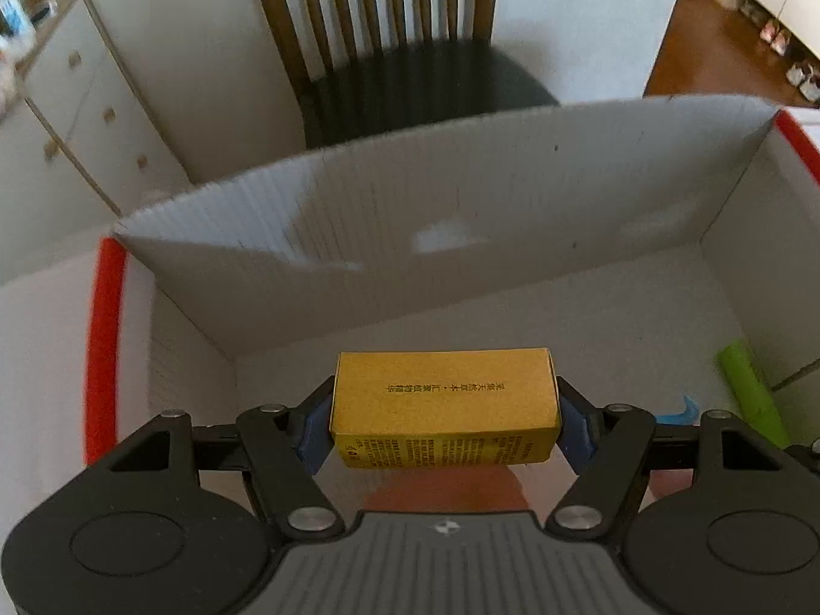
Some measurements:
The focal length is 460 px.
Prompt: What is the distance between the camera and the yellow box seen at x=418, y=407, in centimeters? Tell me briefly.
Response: In this image, the depth of the yellow box seen at x=418, y=407 is roughly 12.1 cm.

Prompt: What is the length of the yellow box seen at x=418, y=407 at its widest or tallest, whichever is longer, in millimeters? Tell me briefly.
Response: The actual length of the yellow box seen at x=418, y=407 is close to 63 mm.

